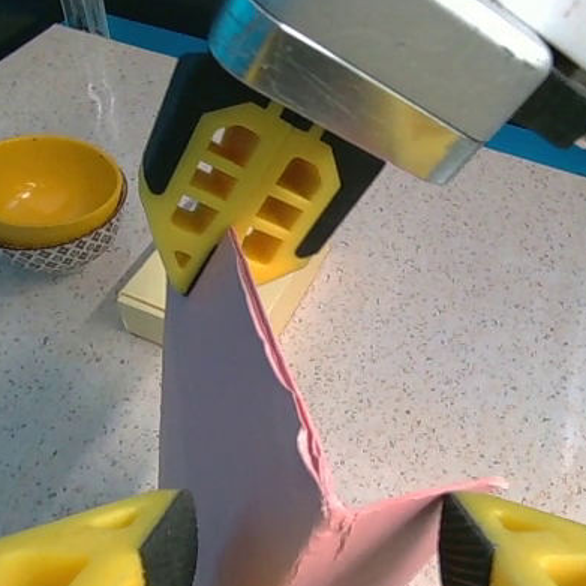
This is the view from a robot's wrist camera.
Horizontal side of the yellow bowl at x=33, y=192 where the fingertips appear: right
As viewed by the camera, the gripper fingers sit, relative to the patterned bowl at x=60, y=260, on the right.
